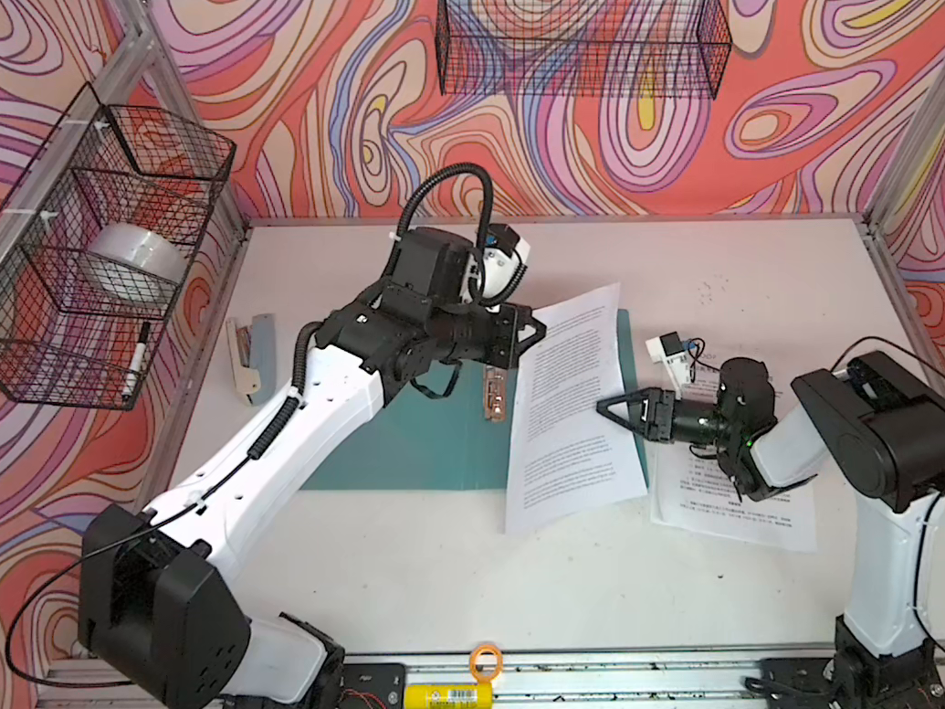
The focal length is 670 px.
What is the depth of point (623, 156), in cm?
118.9
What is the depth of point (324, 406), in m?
0.50
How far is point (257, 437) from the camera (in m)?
0.47
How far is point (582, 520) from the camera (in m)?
0.88
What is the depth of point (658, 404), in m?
0.86
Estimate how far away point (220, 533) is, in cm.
42.4
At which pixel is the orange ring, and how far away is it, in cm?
(488, 648), 77.6 cm
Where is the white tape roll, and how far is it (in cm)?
(138, 246), 74.0 cm
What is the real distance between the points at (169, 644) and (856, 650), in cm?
62.0
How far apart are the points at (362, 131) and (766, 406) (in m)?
0.78
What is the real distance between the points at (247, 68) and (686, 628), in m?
1.00
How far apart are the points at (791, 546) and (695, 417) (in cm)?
21.0
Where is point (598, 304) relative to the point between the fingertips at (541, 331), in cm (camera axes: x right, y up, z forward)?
7.7, 2.8, 10.8
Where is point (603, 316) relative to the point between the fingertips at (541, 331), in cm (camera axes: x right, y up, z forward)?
8.4, 1.2, 11.4
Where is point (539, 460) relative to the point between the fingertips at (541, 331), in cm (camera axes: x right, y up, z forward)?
-0.2, -17.1, 7.3
